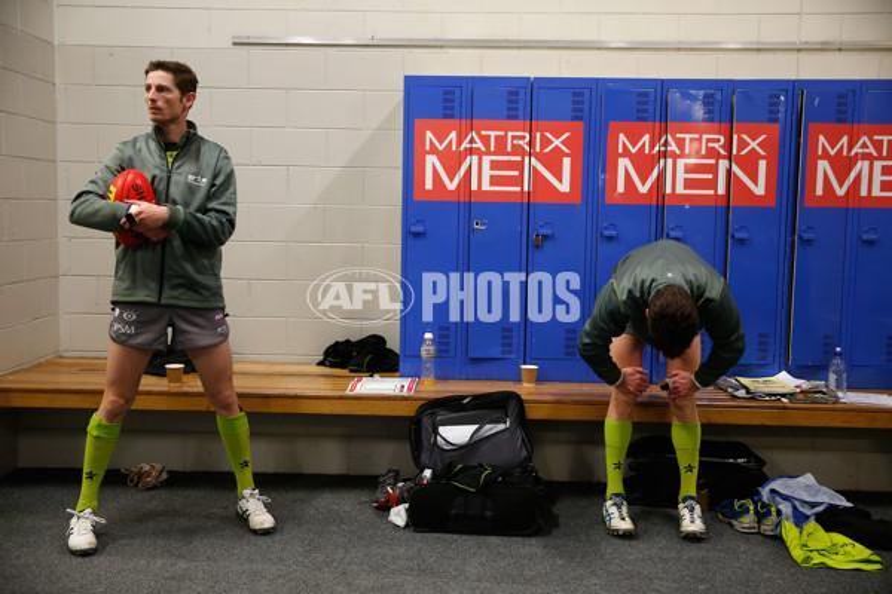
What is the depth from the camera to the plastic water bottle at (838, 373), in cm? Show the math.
Opposite edges: (840, 347), (840, 400)
Real size parallel to the image plane ≈ 23.0 cm
Size in the image = 400 - 347 = 53 px
Focal length ≈ 820 px
Distance = focal length × real size / size in the image = 820 × 23.0 / 53 = 355.8 cm
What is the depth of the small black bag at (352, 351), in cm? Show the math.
Opposite edges: (316, 363), (399, 363)
Real size parallel to the image plane ≈ 38.7 cm
Size in the image = 399 - 316 = 83 px
Distance = focal length × real size / size in the image = 820 × 38.7 / 83 = 382.3 cm
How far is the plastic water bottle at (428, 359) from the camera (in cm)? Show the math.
Opposite edges: (428, 332), (427, 386)
Real size parallel to the image plane ≈ 23.9 cm
Size in the image = √((428 - 427)² + (386 - 332)²) = 54 px
Distance = focal length × real size / size in the image = 820 × 23.9 / 54 = 362.9 cm
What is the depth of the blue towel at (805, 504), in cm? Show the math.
Opposite edges: (759, 490), (852, 505)
Real size parallel to the image plane ≈ 35.6 cm
Size in the image = √((852 - 759)² + (505 - 490)²) = 94 px
Distance = focal length × real size / size in the image = 820 × 35.6 / 94 = 310.6 cm
